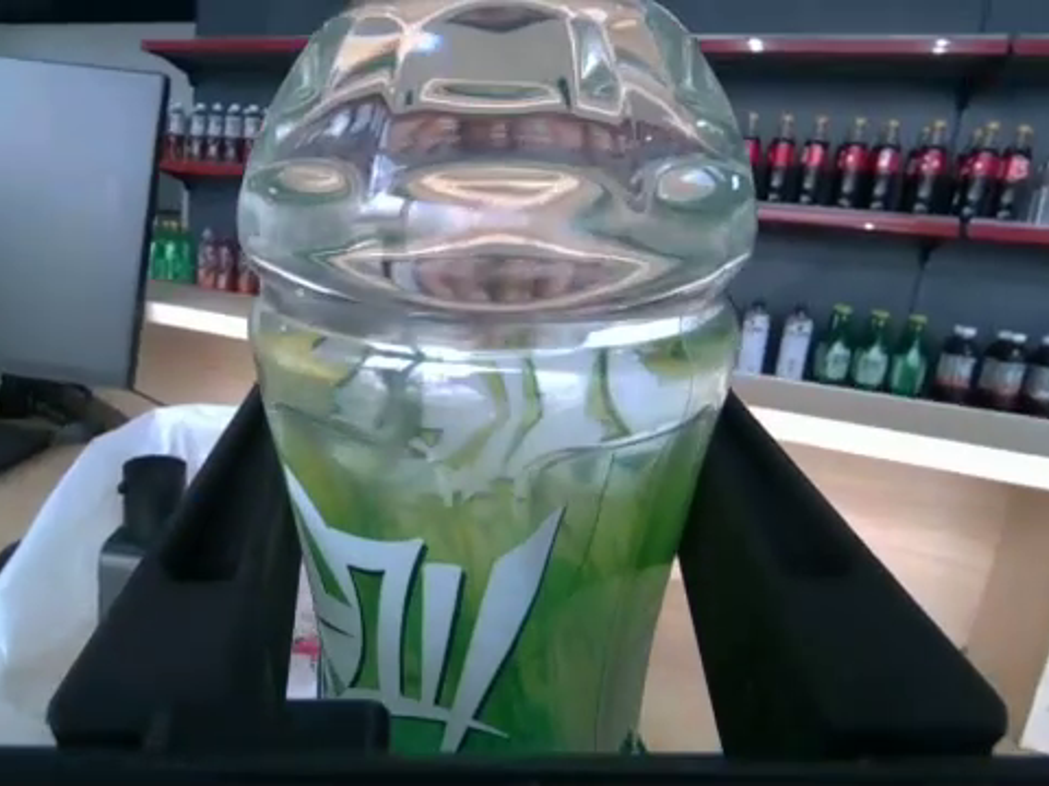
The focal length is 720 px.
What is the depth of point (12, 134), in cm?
66.3
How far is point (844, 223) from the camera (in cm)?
162.1
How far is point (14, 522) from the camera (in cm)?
59.4
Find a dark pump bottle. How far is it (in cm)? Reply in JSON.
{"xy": [851, 164], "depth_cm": 158.9}
